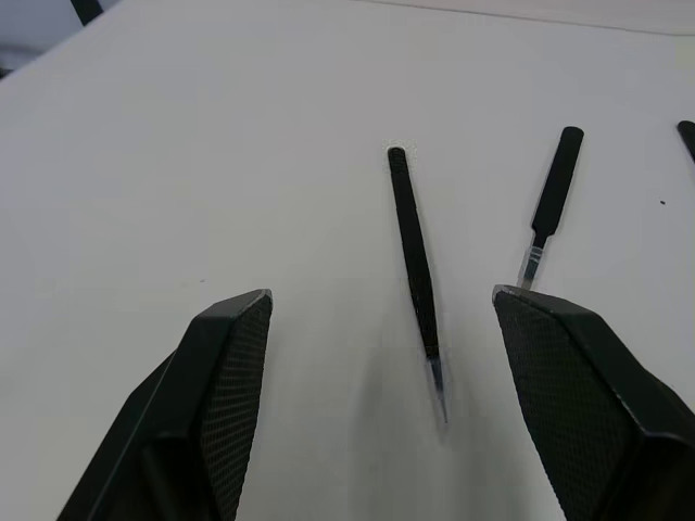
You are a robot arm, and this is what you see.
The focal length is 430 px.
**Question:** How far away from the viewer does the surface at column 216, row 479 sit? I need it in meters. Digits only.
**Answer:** 0.062

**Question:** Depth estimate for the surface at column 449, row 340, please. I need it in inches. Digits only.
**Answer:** 5.7

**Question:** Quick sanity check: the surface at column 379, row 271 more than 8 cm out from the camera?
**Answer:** Yes.

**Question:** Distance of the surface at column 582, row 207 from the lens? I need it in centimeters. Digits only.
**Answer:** 17.9

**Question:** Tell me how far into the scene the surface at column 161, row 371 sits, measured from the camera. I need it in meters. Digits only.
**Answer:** 0.069

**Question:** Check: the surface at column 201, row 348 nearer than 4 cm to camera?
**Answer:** No.

